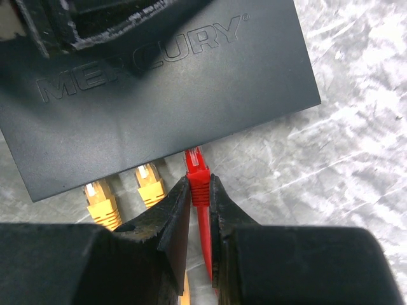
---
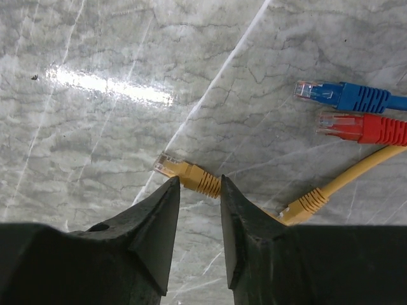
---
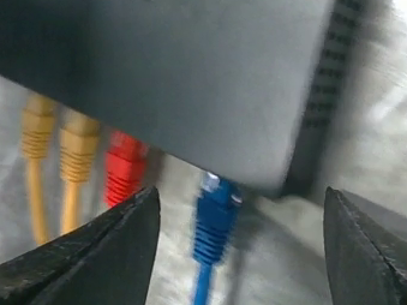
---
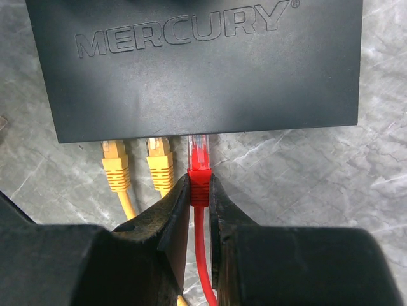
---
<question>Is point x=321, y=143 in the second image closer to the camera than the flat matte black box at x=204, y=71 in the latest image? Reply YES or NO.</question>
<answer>NO</answer>
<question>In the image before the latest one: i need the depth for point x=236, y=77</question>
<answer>13.8 centimetres</answer>
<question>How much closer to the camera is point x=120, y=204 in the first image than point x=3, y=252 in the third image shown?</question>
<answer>12.0 centimetres</answer>
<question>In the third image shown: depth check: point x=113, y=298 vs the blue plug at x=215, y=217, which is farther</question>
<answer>the blue plug at x=215, y=217</answer>
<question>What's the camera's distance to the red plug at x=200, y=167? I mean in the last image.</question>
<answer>14.0 centimetres</answer>
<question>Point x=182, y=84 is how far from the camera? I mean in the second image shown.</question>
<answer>13.5 centimetres</answer>
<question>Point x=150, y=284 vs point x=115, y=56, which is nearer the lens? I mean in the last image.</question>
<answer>point x=150, y=284</answer>
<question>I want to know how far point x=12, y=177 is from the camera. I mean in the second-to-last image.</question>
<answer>26.2 centimetres</answer>
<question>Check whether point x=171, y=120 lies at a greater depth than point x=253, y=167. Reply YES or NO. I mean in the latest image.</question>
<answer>NO</answer>
